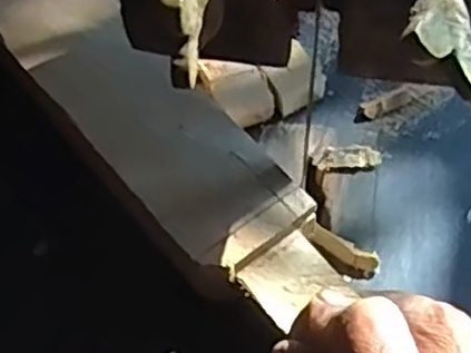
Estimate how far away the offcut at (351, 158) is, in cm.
32.8
